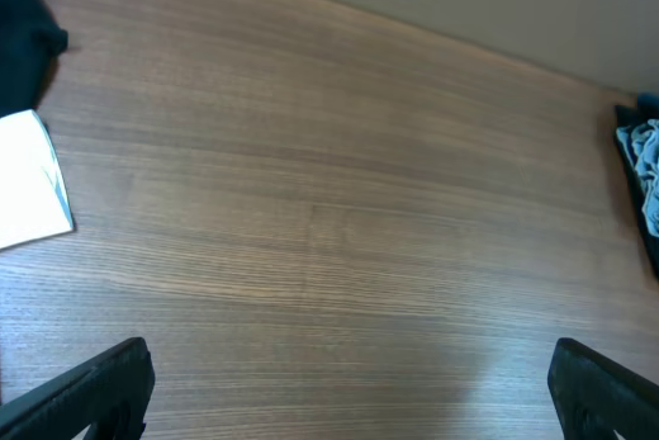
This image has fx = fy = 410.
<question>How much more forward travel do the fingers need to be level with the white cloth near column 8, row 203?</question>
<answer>~21.7 cm</answer>
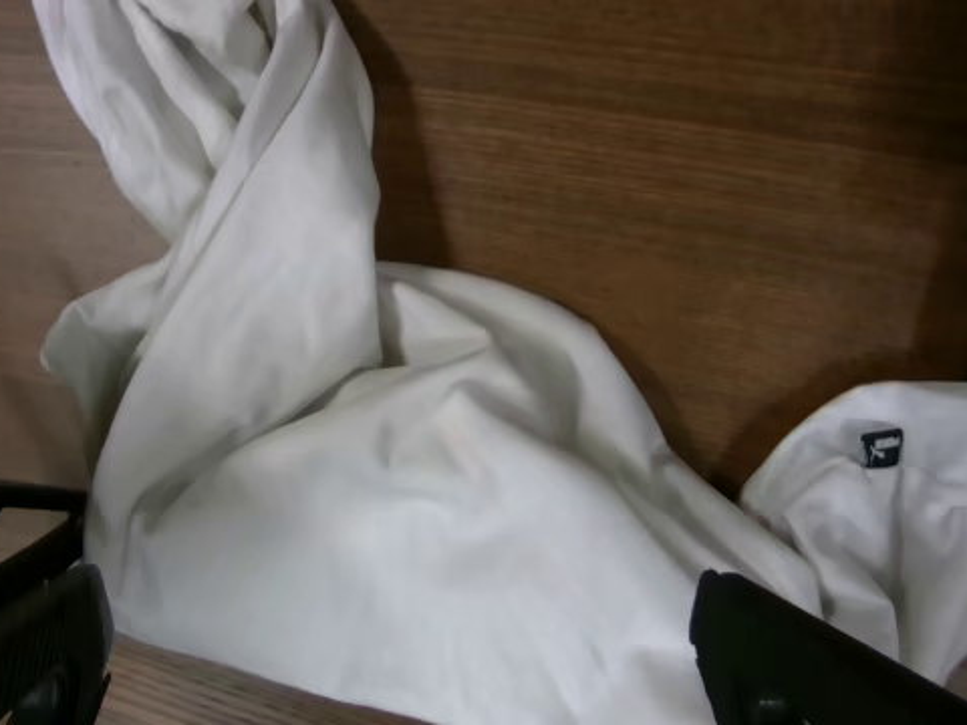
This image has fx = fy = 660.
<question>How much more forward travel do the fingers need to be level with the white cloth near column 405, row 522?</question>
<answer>~12.0 cm</answer>
